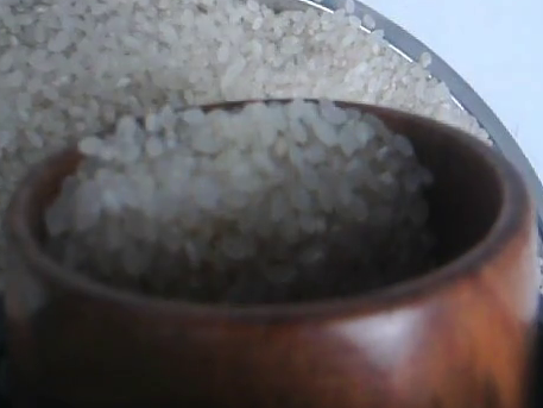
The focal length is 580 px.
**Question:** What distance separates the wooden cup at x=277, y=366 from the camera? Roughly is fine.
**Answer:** 0.06 m or so.

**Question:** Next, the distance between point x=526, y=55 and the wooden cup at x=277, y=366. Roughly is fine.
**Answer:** Just about 0.21 m.

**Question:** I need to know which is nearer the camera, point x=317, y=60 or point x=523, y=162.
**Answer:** The nearer one is point x=317, y=60.

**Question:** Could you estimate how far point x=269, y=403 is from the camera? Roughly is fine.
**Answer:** About 0.06 m from the camera.

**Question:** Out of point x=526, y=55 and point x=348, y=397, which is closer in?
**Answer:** Point x=348, y=397.

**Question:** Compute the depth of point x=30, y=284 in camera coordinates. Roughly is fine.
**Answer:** About 0.07 m.

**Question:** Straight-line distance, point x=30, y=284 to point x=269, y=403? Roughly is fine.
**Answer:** I'd say 0.03 m.

